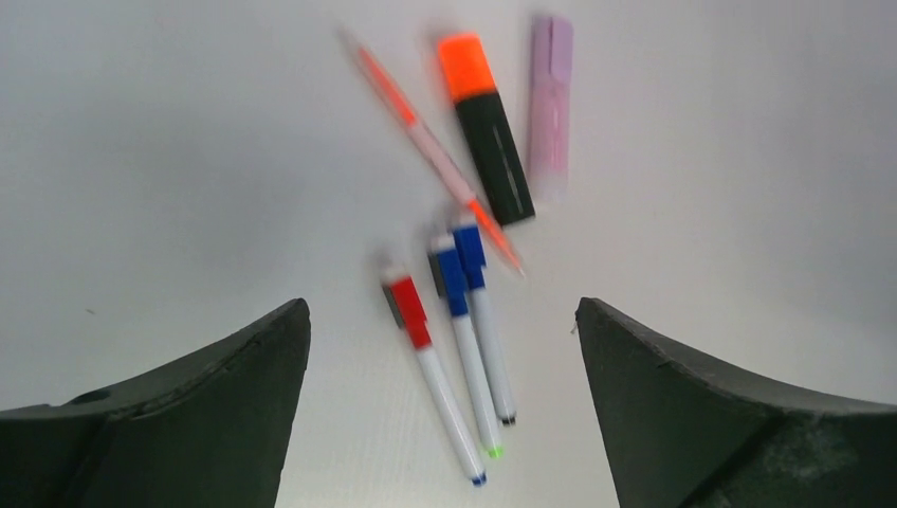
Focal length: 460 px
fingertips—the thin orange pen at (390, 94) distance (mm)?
About 133 millimetres from the thin orange pen.
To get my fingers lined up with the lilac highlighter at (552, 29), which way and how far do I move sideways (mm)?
65 millimetres right to line up with the lilac highlighter.
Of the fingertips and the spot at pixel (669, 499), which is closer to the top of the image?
The fingertips are closer to the top edge than the spot at pixel (669, 499).
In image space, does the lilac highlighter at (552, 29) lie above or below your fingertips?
In the frame, the lilac highlighter at (552, 29) is above the fingertips.
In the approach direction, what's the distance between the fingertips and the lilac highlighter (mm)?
Around 203 millimetres to go.
